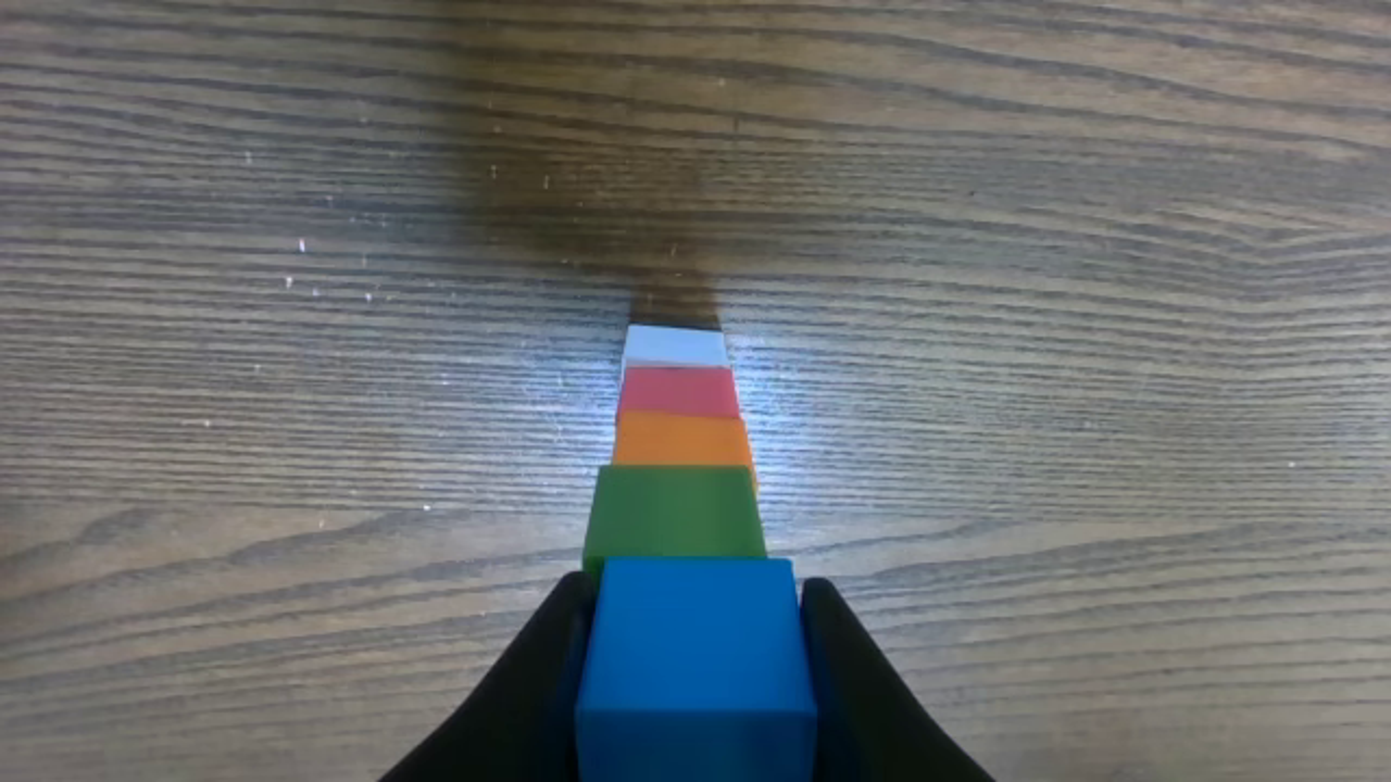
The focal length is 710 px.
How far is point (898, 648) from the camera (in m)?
0.237
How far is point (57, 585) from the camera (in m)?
0.219
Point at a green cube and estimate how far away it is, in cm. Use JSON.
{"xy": [674, 511], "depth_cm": 11.0}
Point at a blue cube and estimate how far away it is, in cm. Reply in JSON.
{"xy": [698, 704], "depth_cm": 7.2}
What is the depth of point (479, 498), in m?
0.211
